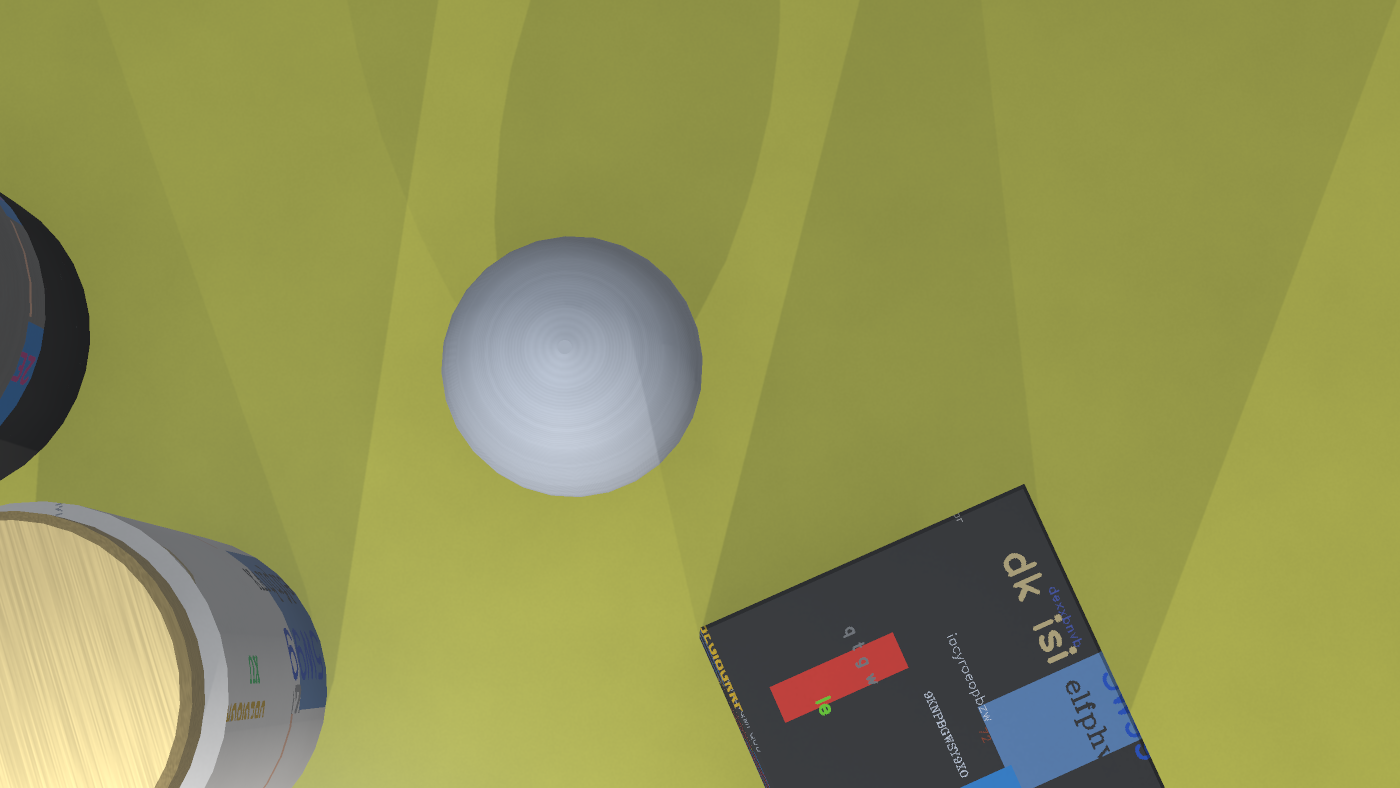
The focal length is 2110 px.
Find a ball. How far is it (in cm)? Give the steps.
Location: (572, 366)
Edges: (444, 388), (700, 345)
Apparent span = sqrt((700 - 444)**2 + (388 - 345)**2) = 260 px
Actual span ~ 6.5 cm
Distance from the camera = focal length * actual span / apparent span = 2110 * 6.5 / 260 = 52.8 cm
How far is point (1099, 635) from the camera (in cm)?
56.5
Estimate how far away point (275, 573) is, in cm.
55.8
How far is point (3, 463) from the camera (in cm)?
55.7
